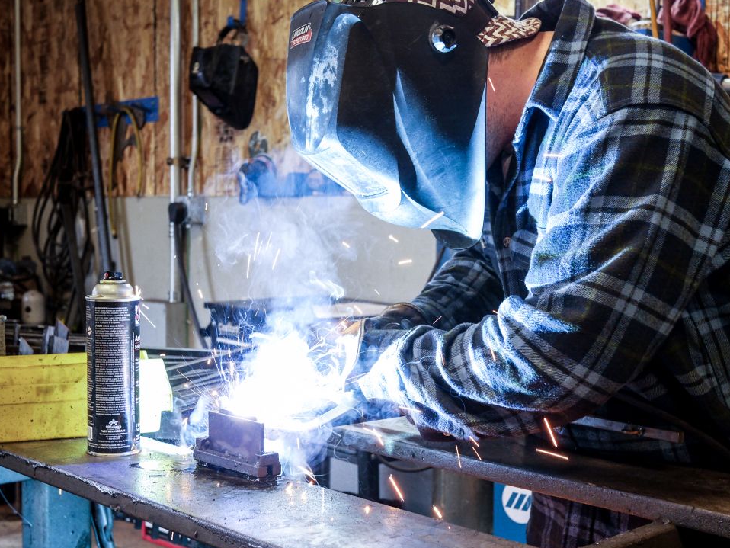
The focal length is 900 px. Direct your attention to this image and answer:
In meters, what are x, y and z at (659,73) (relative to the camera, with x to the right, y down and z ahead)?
(0.45, -0.31, 1.41)

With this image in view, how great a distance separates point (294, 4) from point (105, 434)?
12.4 ft

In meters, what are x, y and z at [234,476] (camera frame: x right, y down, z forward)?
(-0.24, 0.37, 1.61)

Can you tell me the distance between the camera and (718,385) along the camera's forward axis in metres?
1.51

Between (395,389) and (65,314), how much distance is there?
546 centimetres

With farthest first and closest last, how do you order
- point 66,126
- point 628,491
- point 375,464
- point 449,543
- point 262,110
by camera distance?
1. point 66,126
2. point 262,110
3. point 375,464
4. point 628,491
5. point 449,543

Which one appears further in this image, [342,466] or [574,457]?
[342,466]

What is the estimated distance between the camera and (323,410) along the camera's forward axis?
1831mm

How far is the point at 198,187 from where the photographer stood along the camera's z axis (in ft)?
18.5

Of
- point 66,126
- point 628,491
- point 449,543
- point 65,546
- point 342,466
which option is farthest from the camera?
point 66,126

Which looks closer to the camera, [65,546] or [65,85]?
[65,546]

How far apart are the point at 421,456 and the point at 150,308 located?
4.01 m

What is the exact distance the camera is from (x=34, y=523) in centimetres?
234

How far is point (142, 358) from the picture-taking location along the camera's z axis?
1.99 meters

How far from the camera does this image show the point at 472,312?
2.16 meters

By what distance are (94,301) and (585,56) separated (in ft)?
3.26

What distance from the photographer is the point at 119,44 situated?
6261 mm

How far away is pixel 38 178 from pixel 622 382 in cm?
649

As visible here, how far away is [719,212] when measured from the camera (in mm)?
1412

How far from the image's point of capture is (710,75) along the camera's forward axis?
1.51 meters

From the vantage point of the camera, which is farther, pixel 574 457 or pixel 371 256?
pixel 371 256

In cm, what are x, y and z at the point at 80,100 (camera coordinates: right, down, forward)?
(-211, -129, 668)

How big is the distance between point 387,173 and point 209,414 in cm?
55
